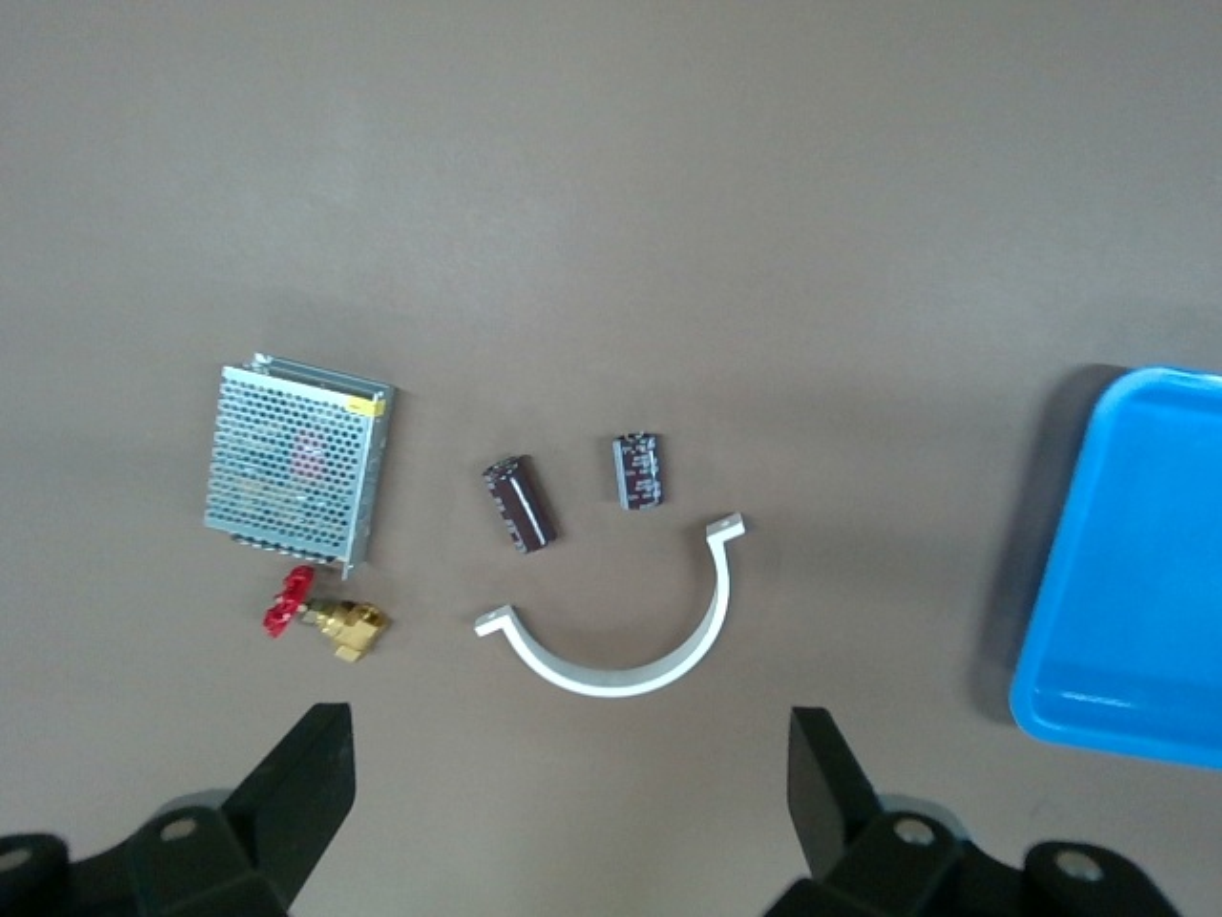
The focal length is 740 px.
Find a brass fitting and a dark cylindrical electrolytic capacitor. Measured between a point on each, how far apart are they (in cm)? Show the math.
Brass fitting: at (354, 625), depth ~ 51.6 cm
Dark cylindrical electrolytic capacitor: at (510, 482), depth ~ 49.0 cm
Offset across the image ~ 15.2 cm
Depth offset = 51.6 - 49.0 = 2.6 cm
Total distance = sqrt(offset across the image**2 + depth offset**2) = sqrt(15.2**2 + 2.6**2) = 15.4 cm
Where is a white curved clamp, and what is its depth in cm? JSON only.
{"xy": [600, 682], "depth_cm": 52.5}
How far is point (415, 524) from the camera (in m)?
0.523
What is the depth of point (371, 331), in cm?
49.5
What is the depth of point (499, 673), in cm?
54.5
